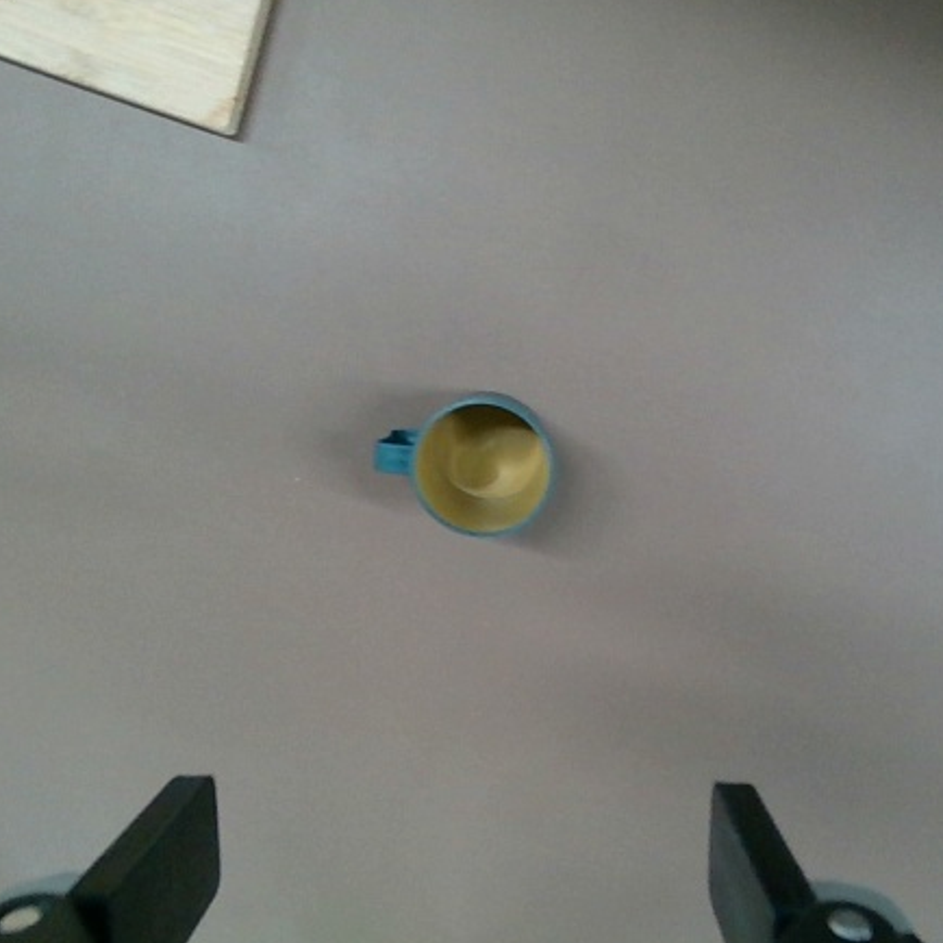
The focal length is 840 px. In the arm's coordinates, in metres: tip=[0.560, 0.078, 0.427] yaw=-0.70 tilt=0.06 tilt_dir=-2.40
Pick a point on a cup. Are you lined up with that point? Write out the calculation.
Cup: at (481, 463)
Spot straight below the gripper: (509, 474)
Gap right in the picture ≈ -0.020 m
Gap up in the picture ≈ 0.008 m
Picture right, in the arm's axes = (cos(yaw), sin(yaw)) = (cos(-0.70), sin(-0.70)) = (0.765, -0.644)
Picture up, in the arm's axes = (-sin(yaw), cos(yaw)) = (0.644, 0.765)
Move = gap right × picture right + gap up × picture up = -0.020 × (0.765, -0.644) + 0.008 × (0.644, 0.765) = (-0.010, 0.019) m
New position = tip + move = (0.560, 0.078) + (-0.010, 0.019) = (0.550, 0.097) m
Distance to move = √((-0.010)² + 0.019²) = 0.021 m
Lined up (within 0.02 m)? 0.021 ≥ 0.02, so no
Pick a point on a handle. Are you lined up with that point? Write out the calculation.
Handle: at (394, 457)
Spot straight below the gripper: (509, 474)
Gap right in the picture ≈ -0.066 m
Gap up in the picture ≈ 0.024 m
Picture right, in the arm's axes = (cos(yaw), sin(yaw)) = (cos(-0.70), sin(-0.70)) = (0.765, -0.644)
Picture up, in the arm's axes = (-sin(yaw), cos(yaw)) = (0.644, 0.765)
Move = gap right × picture right + gap up × picture up = -0.066 × (0.765, -0.644) + 0.024 × (0.644, 0.765) = (-0.035, 0.061) m
New position = tip + move = (0.560, 0.078) + (-0.035, 0.061) = (0.525, 0.139) m
Distance to move = √((-0.035)² + 0.061²) = 0.070 m
Lined up (within 0.02 m)? 0.070 ≥ 0.02, so no
